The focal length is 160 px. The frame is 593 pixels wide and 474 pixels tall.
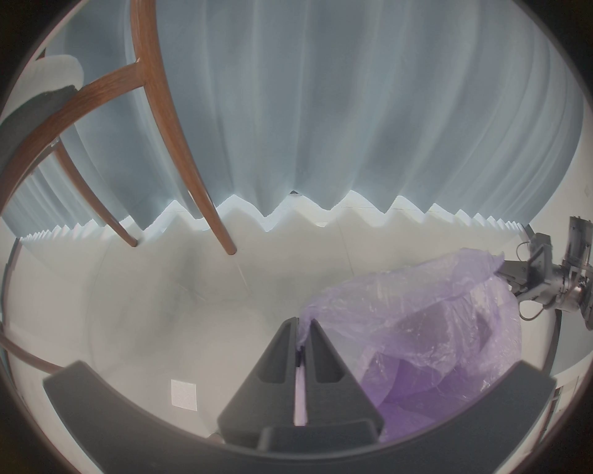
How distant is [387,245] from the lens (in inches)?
18.07

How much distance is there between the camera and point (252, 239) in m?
0.429

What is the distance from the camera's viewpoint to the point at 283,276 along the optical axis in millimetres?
375

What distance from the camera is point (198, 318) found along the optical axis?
0.971 feet

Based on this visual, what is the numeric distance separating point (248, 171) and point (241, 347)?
388 mm

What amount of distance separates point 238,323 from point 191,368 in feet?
0.474

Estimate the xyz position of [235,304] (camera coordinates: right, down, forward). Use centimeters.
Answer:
(-13.4, 14.7, 32.6)

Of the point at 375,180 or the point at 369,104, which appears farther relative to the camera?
the point at 375,180

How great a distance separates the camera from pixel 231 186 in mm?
450

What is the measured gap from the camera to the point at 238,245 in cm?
41.5

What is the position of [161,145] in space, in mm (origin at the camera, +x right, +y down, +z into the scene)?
(-318, -218, 273)

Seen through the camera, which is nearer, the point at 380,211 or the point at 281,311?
the point at 281,311

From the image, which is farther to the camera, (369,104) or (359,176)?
(359,176)

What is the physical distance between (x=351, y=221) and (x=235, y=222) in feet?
1.197

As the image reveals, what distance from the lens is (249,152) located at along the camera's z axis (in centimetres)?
31.1

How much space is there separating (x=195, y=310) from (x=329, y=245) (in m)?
0.374

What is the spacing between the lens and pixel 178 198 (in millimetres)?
398

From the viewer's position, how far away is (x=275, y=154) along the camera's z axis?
0.334 metres

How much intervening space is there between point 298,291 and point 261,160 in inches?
11.82

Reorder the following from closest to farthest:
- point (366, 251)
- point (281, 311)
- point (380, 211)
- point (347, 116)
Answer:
point (347, 116), point (281, 311), point (366, 251), point (380, 211)

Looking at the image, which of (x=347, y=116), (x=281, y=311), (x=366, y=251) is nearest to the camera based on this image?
(x=347, y=116)

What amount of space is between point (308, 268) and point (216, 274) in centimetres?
22.8

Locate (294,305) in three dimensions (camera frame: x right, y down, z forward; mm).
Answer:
(-5, 150, 336)
